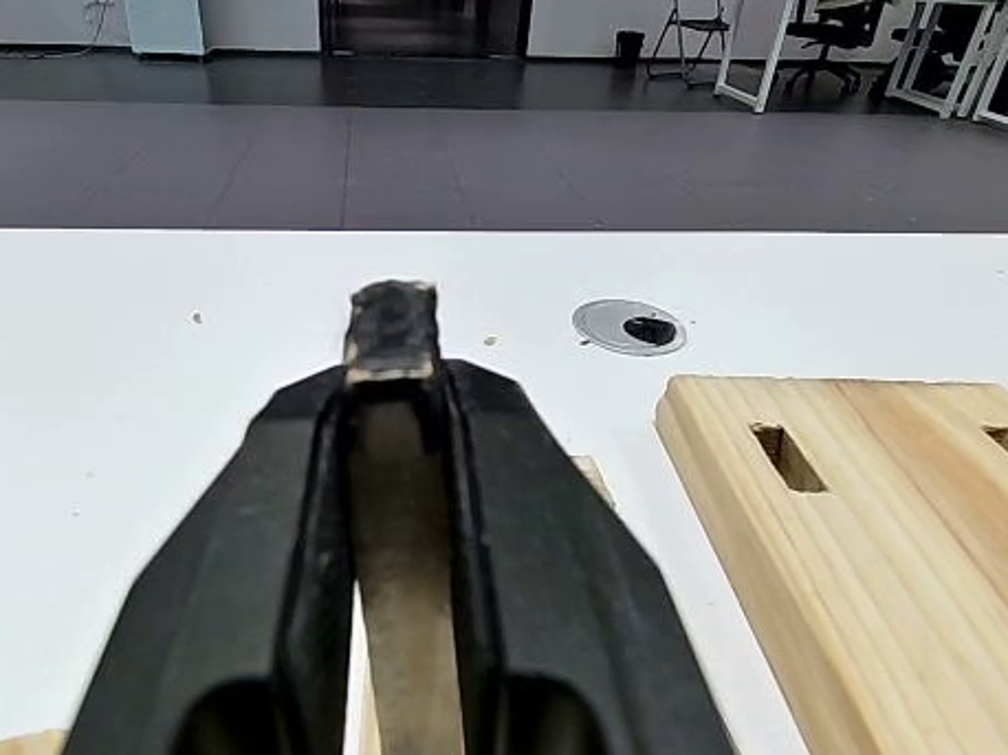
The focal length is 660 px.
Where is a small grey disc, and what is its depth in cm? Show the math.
Position in the image: (632, 329)
Opposite edges: (572, 319), (685, 335)
Apparent size = √((685 - 572)² + (335 - 319)²) = 114 px
True size ≈ 5.8 cm
Distance = focal length · true size / apparent size = 660 · 5.8 / 114 = 33.6 cm
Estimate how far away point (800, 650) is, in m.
0.17
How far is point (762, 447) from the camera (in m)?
0.22
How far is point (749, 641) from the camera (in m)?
0.19
